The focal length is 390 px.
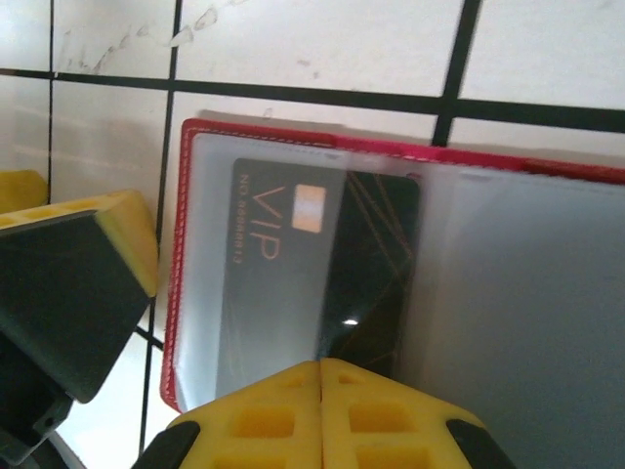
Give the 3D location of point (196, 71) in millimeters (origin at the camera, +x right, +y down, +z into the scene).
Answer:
(-39, -56, 129)

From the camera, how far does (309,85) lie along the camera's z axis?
10.3 cm

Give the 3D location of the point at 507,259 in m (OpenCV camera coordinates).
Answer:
(0.038, 0.004, 0.075)

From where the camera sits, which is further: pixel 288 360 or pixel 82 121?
pixel 82 121

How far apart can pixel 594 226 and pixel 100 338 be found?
0.13 metres

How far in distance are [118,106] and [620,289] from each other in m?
0.17

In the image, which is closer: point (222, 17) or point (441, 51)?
point (441, 51)

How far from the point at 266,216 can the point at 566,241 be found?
72 mm

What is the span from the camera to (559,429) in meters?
0.07

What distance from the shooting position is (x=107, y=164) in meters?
0.17

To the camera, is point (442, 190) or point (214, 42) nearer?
point (442, 190)

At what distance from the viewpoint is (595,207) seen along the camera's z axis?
0.07 metres

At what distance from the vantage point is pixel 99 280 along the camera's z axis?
11.4 centimetres

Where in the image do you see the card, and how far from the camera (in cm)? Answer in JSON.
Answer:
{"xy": [322, 259], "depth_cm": 10.0}

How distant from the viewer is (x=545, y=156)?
0.242 ft

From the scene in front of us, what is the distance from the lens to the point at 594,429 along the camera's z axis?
0.229 feet

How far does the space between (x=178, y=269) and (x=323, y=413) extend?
0.09 metres

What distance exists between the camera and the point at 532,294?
0.239 ft
